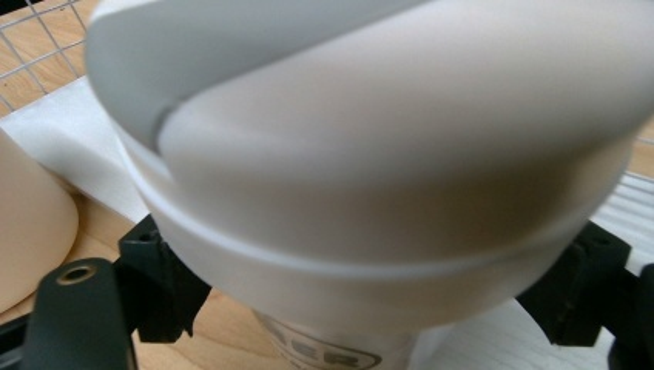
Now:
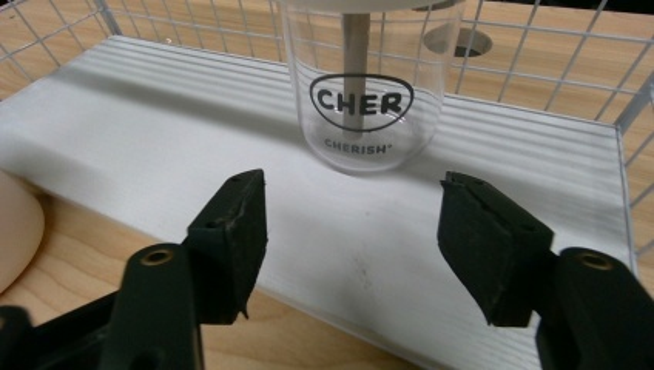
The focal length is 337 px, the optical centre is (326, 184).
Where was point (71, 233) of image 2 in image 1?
[104, 239]
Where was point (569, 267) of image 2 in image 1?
on the gripper
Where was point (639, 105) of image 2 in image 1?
out of view
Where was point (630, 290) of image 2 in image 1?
on the gripper
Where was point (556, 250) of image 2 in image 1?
hidden
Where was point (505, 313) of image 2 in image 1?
on the gripper
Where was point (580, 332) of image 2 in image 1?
on the gripper
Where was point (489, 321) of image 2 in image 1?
on the gripper
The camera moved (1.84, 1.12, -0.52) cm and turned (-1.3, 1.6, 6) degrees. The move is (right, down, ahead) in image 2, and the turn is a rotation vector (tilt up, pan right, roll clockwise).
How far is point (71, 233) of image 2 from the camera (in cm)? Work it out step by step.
In image 1: (104, 239)
Lens distortion: small
Without the rotation = (104, 239) rotated by (1.3, -1.6, -6) degrees = (98, 256)
Shift in x = 98 - 71 = 27 px
Pixels from centre = 98 - 326 = -228 px
Depth = (focal length × move right - pixels from centre × move ahead) / shift = (337 × 1.84 - (-228) × (-0.52)) / 27 = (620.08 - 118.56) / 27 = 501.52 / 27 = 18.6 cm
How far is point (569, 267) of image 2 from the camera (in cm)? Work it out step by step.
In image 1: it moves with the camera, so can't triangulate
Depth ≈ 6.4 cm
